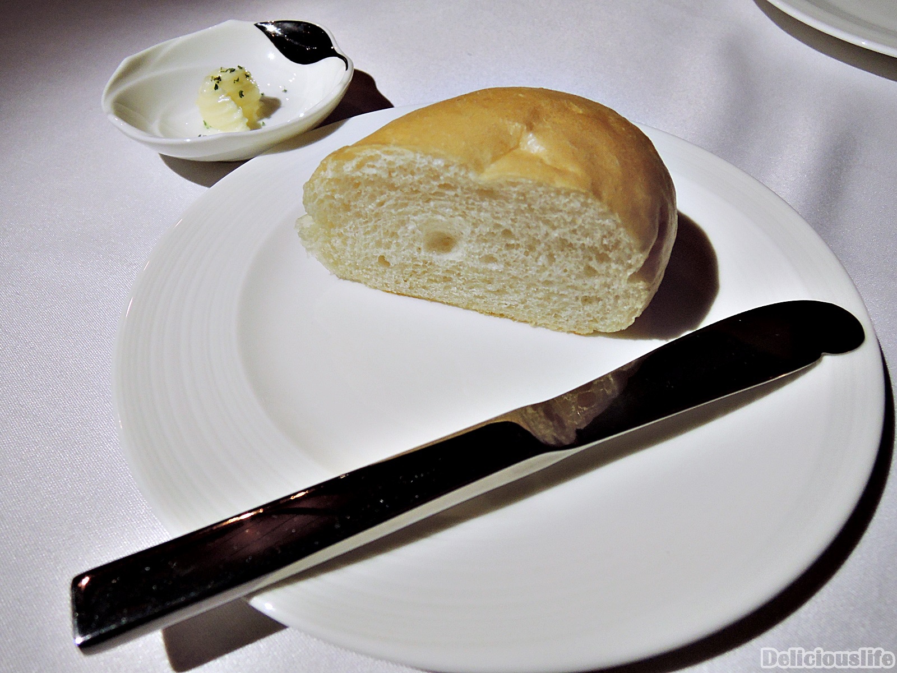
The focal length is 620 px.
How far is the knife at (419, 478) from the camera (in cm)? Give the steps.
Opposite edges: (74, 618), (852, 313)
Actual size parallel to the image plane ≈ 17.1 cm
Size in the image = √((852 − 74)² + (618 − 313)²) = 836 px
Distance from the camera = focal length × actual size / size in the image = 620 × 17.1 / 836 = 12.7 cm
